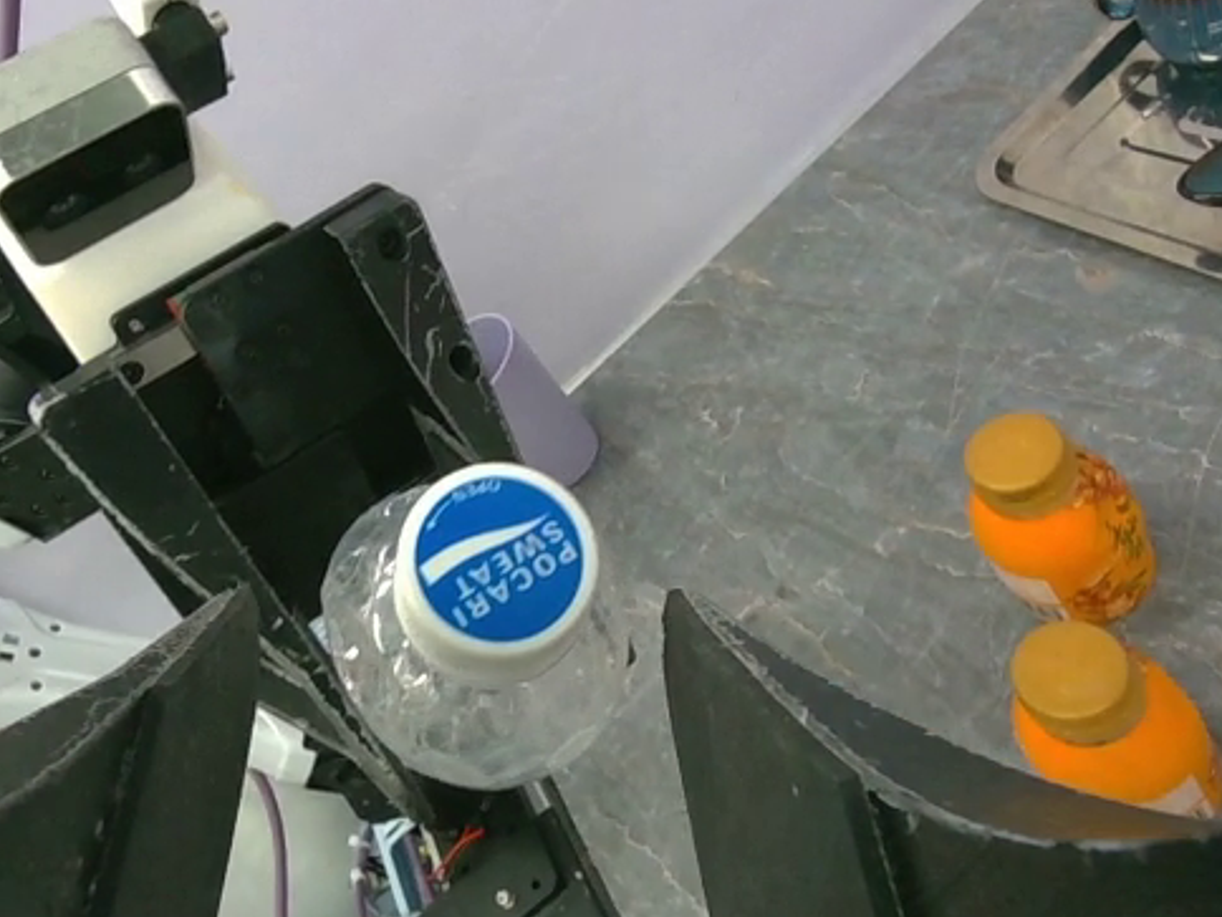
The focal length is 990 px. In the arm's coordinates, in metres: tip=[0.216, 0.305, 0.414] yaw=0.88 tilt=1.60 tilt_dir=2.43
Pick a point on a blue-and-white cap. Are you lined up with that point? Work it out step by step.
Blue-and-white cap: pixel (498, 544)
Spot straight below the gripper: (462, 614)
Error right in the picture ≈ 0.012 m
Error up in the picture ≈ 0.005 m
Picture right, in the arm's axes = (cos(yaw), sin(yaw)) = (cos(0.88), sin(0.88)) = (0.637, 0.771)
Picture up, in the arm's axes = (-sin(yaw), cos(yaw)) = (-0.771, 0.637)
Move = error right × picture right + error up × picture up = 0.012 × (0.637, 0.771) + 0.005 × (-0.771, 0.637) = (0.004, 0.012) m
Target = tip + move = (0.216, 0.305) + (0.004, 0.012) = (0.220, 0.317) m
Distance to move = √(0.004² + 0.012²) = 0.013 m
Lined up (within 0.02 m)? 0.013 < 0.02, so yes
